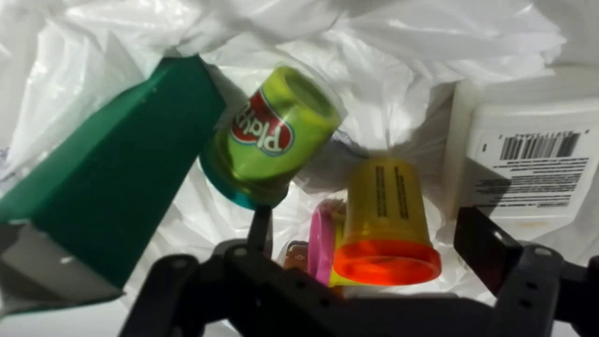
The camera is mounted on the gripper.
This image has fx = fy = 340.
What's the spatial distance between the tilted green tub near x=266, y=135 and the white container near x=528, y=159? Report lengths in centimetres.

11.2

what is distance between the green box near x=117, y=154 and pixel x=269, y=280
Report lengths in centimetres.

6.7

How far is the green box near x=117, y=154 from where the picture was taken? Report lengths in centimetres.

11.5

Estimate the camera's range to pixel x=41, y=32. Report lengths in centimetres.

11.7

